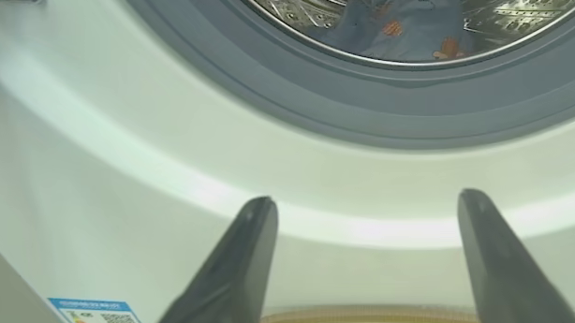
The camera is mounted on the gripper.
Camera-wise, point column 180, row 184 or point column 136, row 21, which is closer? Answer: Of point column 180, row 184 and point column 136, row 21, the shallower in depth is point column 136, row 21.
Please identify which of point column 53, row 151 and point column 534, row 103 is nearest the camera. Answer: Of point column 53, row 151 and point column 534, row 103, nearest the camera position is point column 534, row 103.
What's the range from the camera to point column 459, row 104 in cm? Answer: Point column 459, row 104 appears at a camera distance of 26 cm.
camera to point column 13, row 112 distance pls
(Unit: cm) Answer: The camera's distance to point column 13, row 112 comes out to 26 cm.
please estimate depth for point column 238, row 154
(Unit: cm) Answer: In camera coordinates, point column 238, row 154 has a depth of 30 cm.
